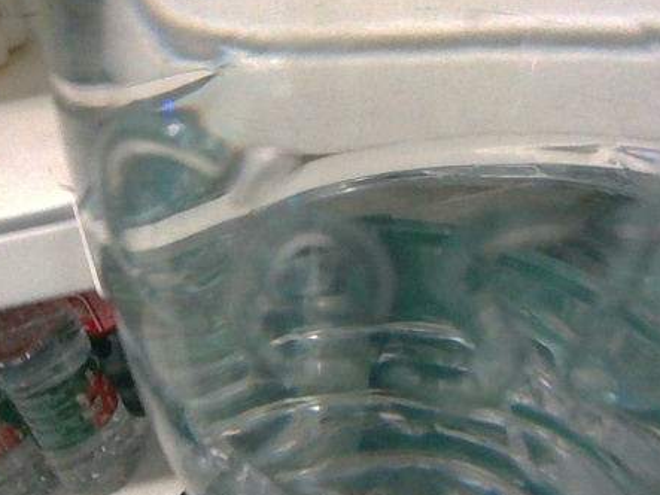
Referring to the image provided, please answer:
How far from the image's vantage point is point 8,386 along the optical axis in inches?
15.11

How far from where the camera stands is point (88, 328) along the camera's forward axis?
1.451 feet

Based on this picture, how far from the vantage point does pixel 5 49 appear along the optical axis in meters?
0.388

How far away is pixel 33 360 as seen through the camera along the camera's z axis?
0.381 meters

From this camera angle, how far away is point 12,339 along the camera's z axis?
373mm

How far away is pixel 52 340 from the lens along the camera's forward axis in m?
0.386

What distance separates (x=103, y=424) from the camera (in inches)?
16.86

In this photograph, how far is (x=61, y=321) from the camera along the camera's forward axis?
393 mm

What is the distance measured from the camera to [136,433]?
0.472 m
